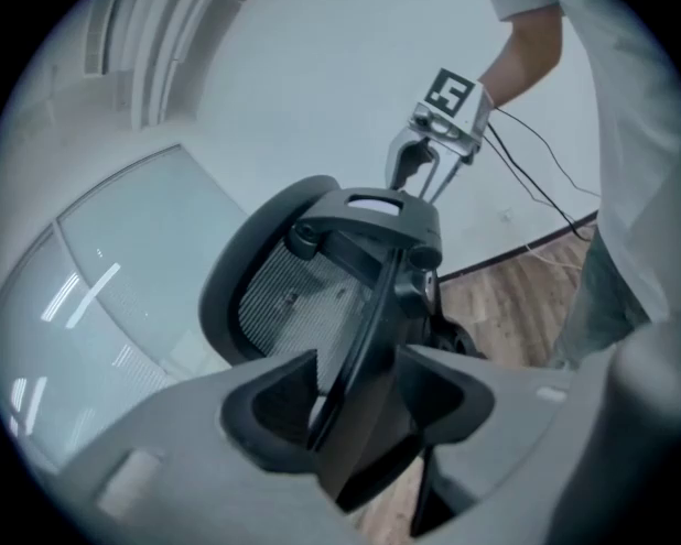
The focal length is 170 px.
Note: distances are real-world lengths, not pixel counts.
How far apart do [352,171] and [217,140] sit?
4.260 feet

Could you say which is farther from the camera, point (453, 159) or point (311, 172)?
point (311, 172)

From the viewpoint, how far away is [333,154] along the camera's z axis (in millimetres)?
938

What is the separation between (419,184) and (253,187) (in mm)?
1294

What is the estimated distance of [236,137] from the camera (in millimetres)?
1012

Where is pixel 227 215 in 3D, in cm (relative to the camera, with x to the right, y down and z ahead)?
(-85.5, -42.6, 109.1)

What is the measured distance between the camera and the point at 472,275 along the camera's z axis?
1.078m

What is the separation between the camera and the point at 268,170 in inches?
45.23

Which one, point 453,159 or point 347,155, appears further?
point 347,155

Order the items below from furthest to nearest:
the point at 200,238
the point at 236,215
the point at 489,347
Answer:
1. the point at 236,215
2. the point at 200,238
3. the point at 489,347

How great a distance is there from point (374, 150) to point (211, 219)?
1.185 m

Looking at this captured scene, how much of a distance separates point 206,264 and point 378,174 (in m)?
1.232

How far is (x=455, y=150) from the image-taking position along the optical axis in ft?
0.612

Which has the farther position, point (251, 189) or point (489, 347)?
point (251, 189)

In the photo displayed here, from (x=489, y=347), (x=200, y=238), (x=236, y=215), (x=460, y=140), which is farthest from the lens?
(x=236, y=215)

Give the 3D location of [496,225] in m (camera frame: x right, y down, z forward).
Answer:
(1.029, -0.312, 0.820)

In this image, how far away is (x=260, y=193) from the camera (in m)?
1.271

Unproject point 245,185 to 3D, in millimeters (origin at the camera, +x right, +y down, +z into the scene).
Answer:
(-821, -737, 1222)

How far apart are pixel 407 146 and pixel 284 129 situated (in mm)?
1116

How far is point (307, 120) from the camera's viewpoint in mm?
824

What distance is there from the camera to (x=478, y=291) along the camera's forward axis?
96.9cm

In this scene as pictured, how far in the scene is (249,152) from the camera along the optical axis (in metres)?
1.083

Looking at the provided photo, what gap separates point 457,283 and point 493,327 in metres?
0.452
